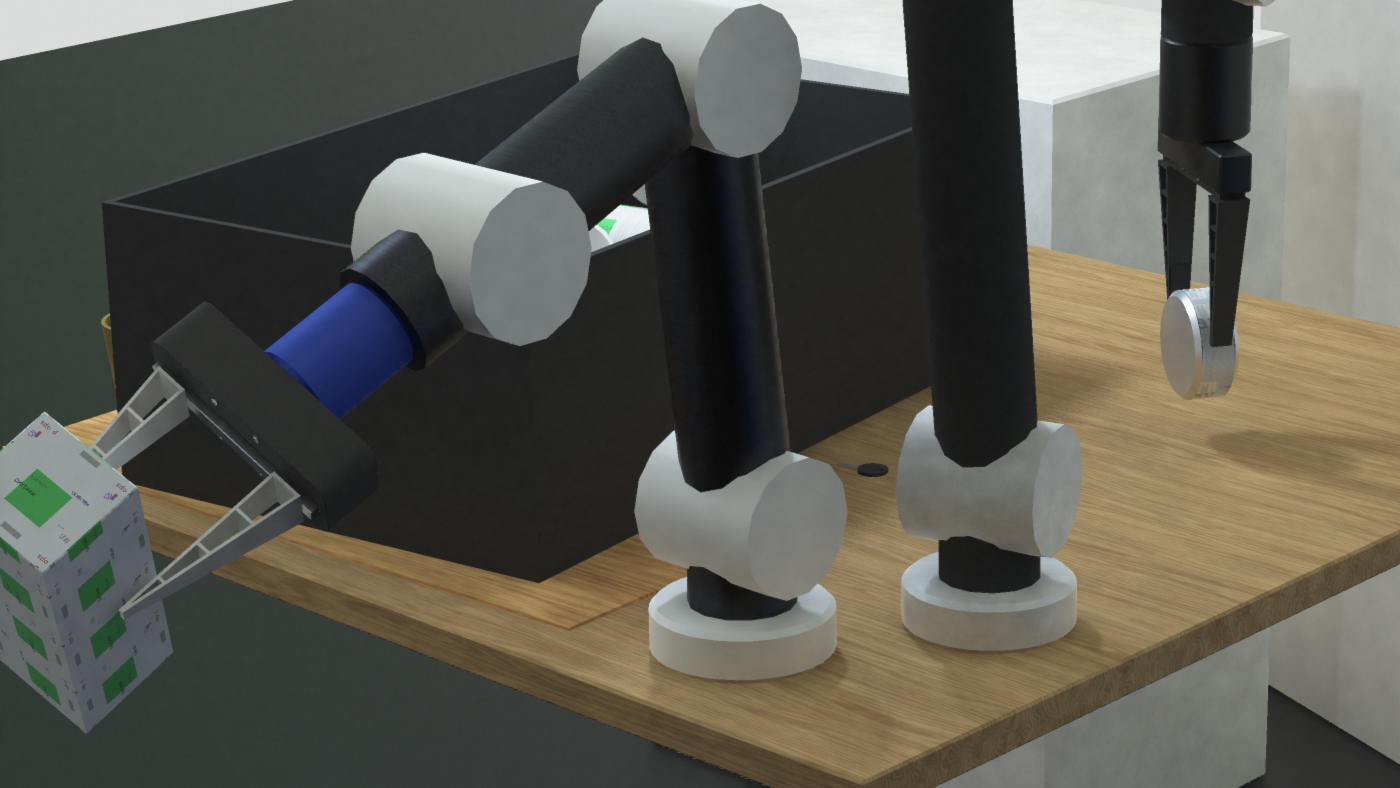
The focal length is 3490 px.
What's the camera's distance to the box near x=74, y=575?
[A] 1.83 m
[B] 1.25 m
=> A
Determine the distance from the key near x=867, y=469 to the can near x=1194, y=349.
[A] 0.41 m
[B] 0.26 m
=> B
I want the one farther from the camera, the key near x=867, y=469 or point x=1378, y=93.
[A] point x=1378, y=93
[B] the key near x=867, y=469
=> A
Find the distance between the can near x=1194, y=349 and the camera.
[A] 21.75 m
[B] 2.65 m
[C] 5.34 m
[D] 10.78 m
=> B
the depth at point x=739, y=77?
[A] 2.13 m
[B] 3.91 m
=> A
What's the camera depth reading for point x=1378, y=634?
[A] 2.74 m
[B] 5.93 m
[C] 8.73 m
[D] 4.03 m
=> D
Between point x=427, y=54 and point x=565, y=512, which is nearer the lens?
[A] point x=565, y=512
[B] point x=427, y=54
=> A
